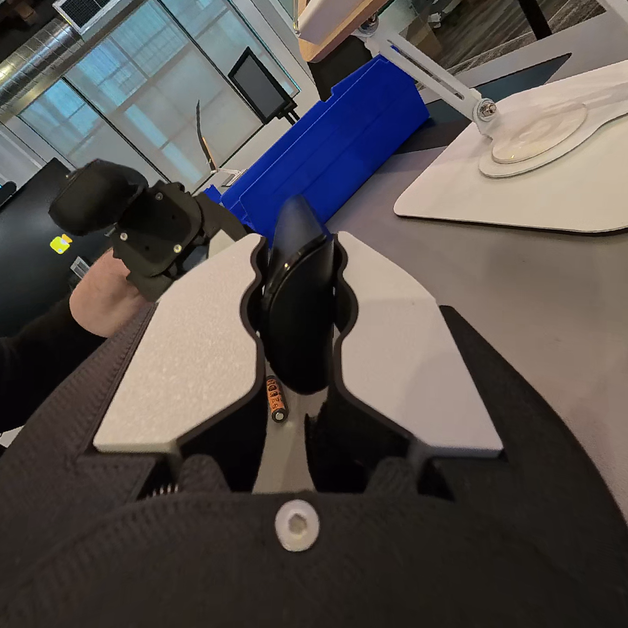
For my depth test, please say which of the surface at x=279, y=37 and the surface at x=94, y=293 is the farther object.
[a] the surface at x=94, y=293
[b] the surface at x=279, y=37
[b] the surface at x=279, y=37
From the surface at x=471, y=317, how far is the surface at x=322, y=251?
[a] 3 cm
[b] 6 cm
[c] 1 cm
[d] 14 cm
[d] 14 cm
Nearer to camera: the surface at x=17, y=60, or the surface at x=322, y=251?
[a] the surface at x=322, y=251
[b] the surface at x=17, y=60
[a] the surface at x=322, y=251
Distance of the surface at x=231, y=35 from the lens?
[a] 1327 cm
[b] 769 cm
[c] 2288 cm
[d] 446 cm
[d] 446 cm
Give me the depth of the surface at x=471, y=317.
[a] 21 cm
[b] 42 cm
[a] 21 cm
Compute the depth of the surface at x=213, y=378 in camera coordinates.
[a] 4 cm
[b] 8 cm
[b] 8 cm
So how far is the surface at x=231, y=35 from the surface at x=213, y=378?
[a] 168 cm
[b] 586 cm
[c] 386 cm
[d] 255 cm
[b] 586 cm
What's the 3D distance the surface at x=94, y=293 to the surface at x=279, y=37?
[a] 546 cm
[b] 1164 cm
[a] 546 cm
